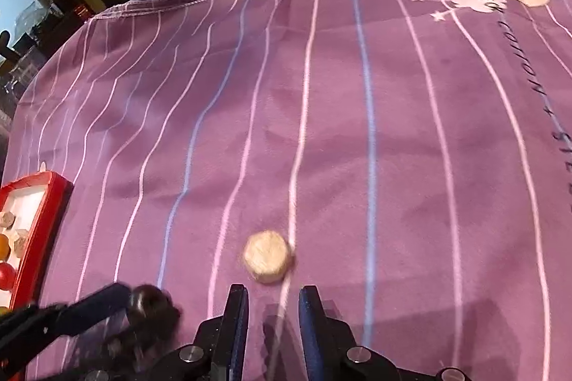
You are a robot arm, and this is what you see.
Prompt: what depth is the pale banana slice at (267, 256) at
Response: Somewhere near 154 millimetres.

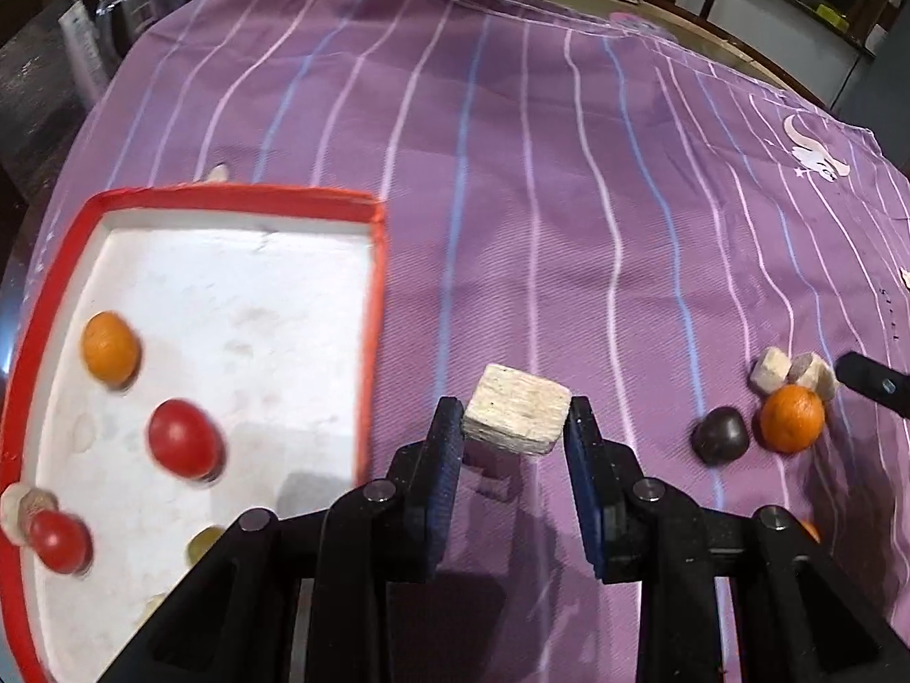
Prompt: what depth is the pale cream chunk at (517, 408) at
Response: Somewhere near 109 millimetres.

